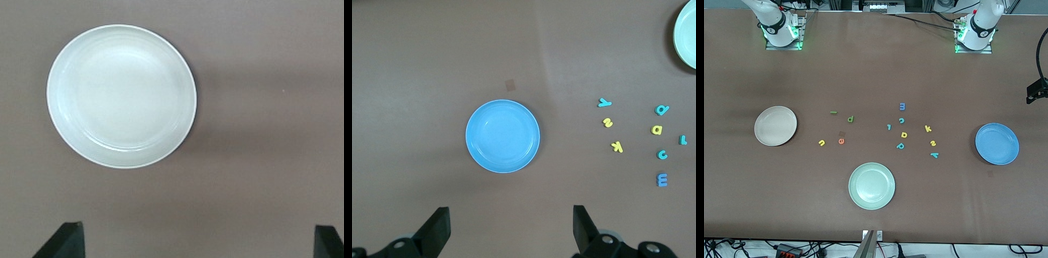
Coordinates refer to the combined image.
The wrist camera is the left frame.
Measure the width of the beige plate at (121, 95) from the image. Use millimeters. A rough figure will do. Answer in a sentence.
The width across the beige plate at (121, 95) works out to 201 mm.
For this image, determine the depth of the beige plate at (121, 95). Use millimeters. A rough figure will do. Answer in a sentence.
The estimated depth of the beige plate at (121, 95) from the camera is 541 mm.
